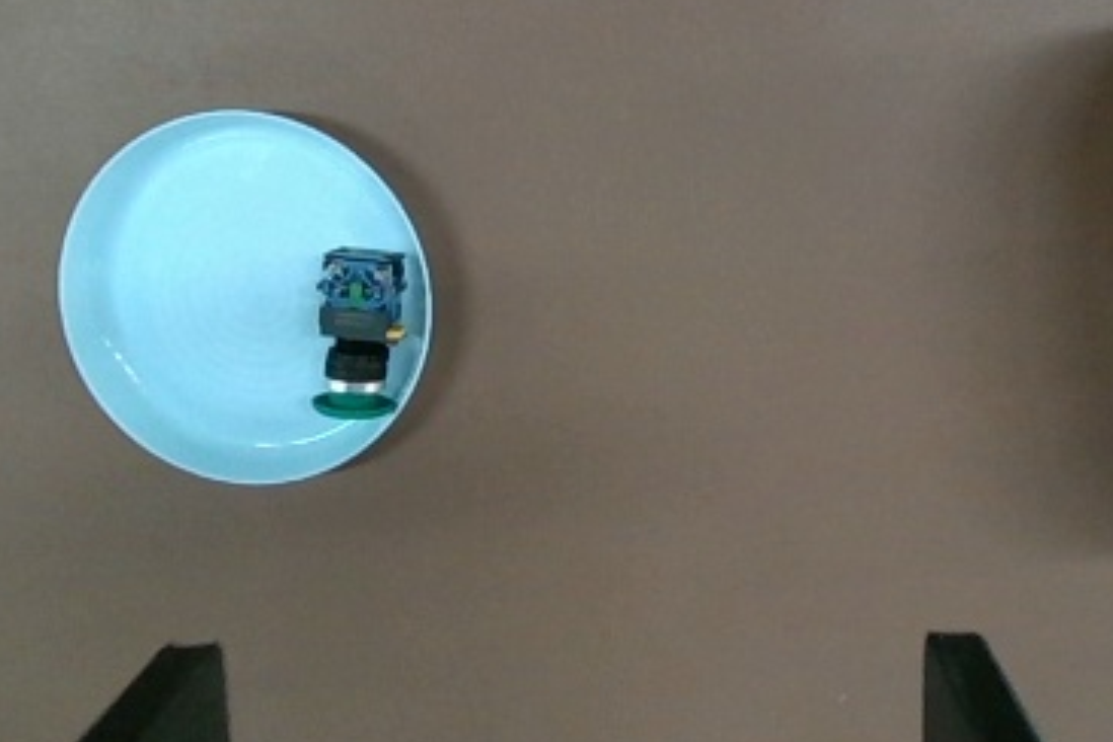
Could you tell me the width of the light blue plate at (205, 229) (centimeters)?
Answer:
Something like 18.3cm.
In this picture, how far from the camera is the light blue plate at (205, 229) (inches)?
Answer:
It's about 22.8in away.
